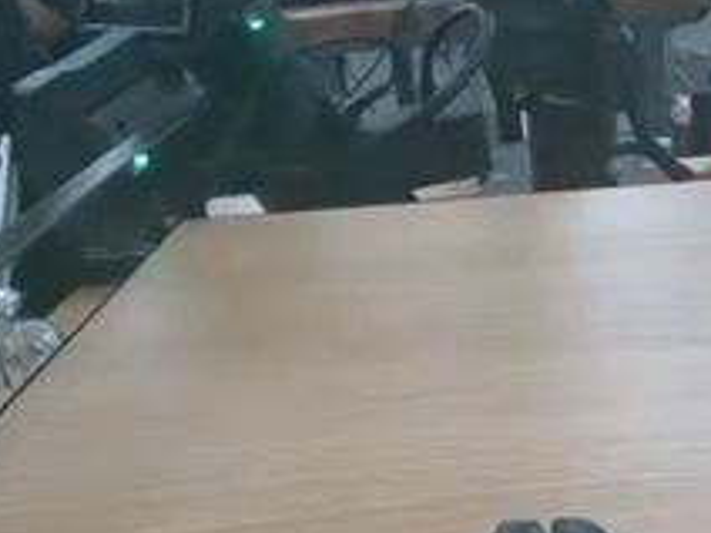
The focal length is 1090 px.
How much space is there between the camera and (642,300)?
0.793ft

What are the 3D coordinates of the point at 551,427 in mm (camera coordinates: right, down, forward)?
(36, 29, 194)

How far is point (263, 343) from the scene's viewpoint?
0.827ft

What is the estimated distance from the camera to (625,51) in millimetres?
680

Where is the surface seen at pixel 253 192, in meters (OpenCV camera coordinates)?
(-0.044, -0.032, 0.501)

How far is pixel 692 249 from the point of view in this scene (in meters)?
0.267

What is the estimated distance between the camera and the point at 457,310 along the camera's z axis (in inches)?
9.97

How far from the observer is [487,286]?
0.264 meters

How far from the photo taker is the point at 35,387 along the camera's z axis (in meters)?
0.240

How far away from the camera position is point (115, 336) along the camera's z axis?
262 millimetres

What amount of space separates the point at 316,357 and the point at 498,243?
77mm

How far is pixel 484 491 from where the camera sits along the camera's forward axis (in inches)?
7.00

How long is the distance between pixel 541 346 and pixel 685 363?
1.24 inches

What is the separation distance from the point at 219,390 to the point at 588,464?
0.082m

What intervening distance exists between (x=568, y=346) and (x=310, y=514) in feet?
0.241

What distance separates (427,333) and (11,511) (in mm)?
96

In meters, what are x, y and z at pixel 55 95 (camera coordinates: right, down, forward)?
(-0.116, -0.066, 0.448)
